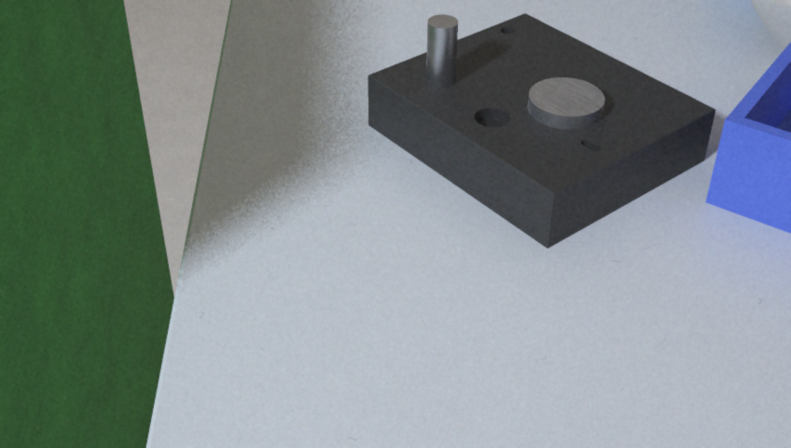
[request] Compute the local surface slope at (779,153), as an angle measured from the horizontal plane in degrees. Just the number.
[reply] 90
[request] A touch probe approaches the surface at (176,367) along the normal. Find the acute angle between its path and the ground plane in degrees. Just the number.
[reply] 90
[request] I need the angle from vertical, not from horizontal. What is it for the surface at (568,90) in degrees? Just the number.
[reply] 90
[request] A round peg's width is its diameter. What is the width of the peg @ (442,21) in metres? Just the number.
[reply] 0.015
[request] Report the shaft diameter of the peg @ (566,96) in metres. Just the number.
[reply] 0.038
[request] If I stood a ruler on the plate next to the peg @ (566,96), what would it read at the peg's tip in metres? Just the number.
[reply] 0.007
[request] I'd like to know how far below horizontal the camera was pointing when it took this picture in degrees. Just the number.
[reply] 38
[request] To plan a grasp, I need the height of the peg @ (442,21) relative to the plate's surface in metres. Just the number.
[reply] 0.034
